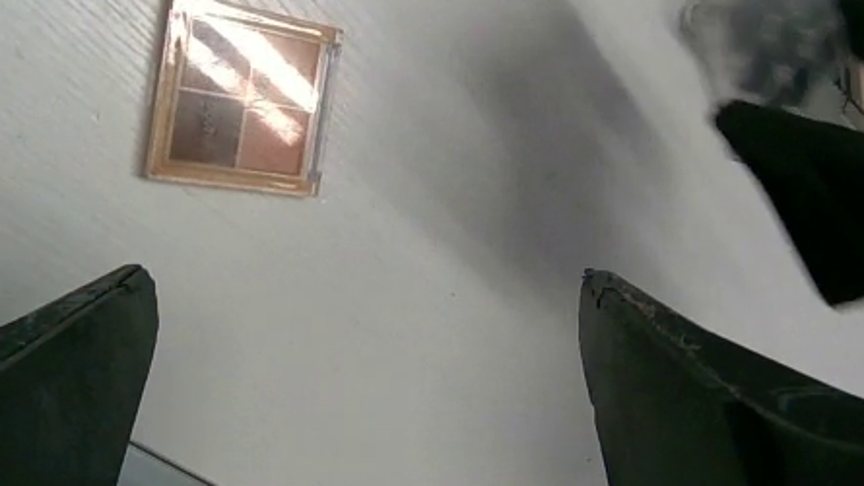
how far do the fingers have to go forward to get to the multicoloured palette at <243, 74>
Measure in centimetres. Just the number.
13.8

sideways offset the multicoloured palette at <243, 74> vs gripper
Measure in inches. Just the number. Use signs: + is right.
-2.0

